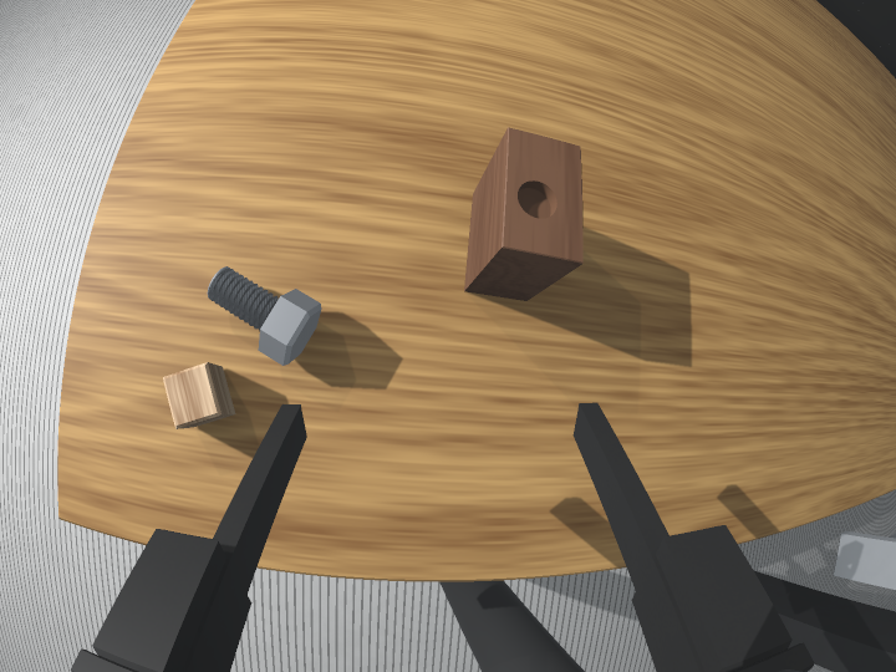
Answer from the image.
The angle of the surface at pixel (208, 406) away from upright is 89°.
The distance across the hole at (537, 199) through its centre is 1.8 centimeters.
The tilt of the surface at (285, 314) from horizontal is 0°.
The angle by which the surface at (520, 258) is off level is 90°.
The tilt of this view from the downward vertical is 14°.
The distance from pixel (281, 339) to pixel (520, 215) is 11.8 centimeters.
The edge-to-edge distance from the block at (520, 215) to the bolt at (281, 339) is 7.7 centimeters.
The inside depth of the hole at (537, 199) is 0.7 centimeters.
